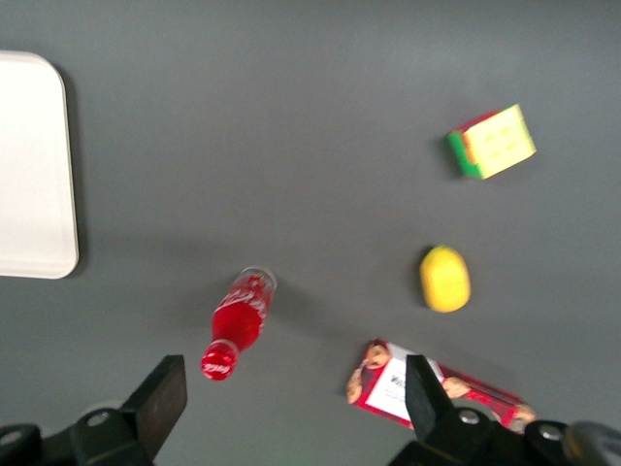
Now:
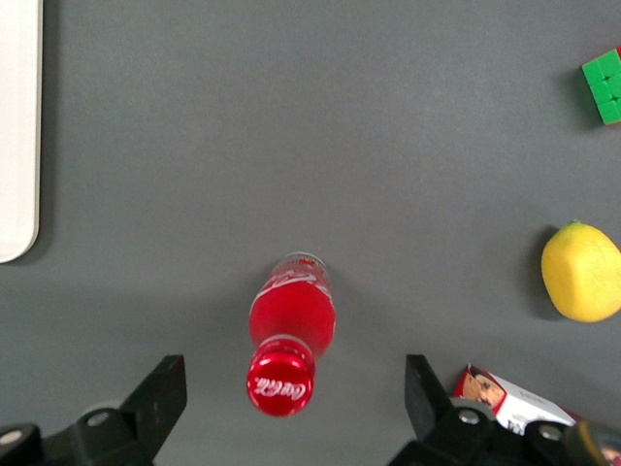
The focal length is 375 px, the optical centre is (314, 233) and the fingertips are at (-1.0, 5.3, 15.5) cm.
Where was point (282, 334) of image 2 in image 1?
[221, 339]
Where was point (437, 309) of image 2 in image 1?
[350, 301]
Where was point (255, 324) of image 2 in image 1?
[213, 328]
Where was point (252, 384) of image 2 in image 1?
[204, 365]
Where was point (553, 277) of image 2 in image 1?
[424, 283]
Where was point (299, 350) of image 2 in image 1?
[227, 349]
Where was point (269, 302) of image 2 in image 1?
[219, 316]
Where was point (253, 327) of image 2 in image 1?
[212, 329]
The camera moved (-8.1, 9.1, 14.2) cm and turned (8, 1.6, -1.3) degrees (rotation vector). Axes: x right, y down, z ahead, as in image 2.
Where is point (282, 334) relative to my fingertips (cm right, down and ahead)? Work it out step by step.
Match in image 1: (221, 339)
Lens distortion: small
Corrected for the turn = (221, 339) rotated by (-8, -1.6, 1.3) degrees = (202, 397)
Parallax in x = 202 - 282 = -80 px
Pixels from centre = 202 - 314 = -112 px
Depth = (focal length * move right - pixels from centre * move ahead) / parallax = (375 * (-8.1) - (-112) * 14.2) / (-80) = (-3037.5 - (-1590.4)) / (-80) = -1447.1 / (-80) = 18.1 cm
Right of the camera = (x - centre x) * depth / focal length = (282 - 314) * 18.1 / 375 = -1.5 cm
Down from the camera = (y - centre y) * depth / focal length = (334 - 233) * 18.1 / 375 = 4.9 cm
Offset = (right, down, depth) - fingertips = (-1.5, 4.9, 18.1) - (-1.0, 5.3, 15.5) = (-0.5, -0.4, 2.6) cm
Is that point where the fingertips would close? no
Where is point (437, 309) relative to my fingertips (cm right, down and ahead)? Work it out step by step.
Match in image 1: (350, 301)
Lens distortion: small
Corrected for the turn = (350, 301) rotated by (-8, -1.6, 1.3) degrees = (338, 357)
Parallax in x = 338 - 437 = -99 px
Pixels from centre = 338 - 314 = 24 px
Depth = (focal length * move right - pixels from centre * move ahead) / parallax = (375 * (-8.1) - 24 * 14.2) / (-99) = (-3037.5 - 340.8) / (-99) = -3378.3 / (-99) = 34.1 cm
Right of the camera = (x - centre x) * depth / focal length = (437 - 314) * 34.1 / 375 = 11.2 cm
Down from the camera = (y - centre y) * depth / focal length = (309 - 233) * 34.1 / 375 = 6.9 cm
Offset = (right, down, depth) - fingertips = (11.2, 6.9, 34.1) - (-1.0, 5.3, 15.5) = (12.2, 1.6, 18.6) cm
Is that point where the fingertips would close? no
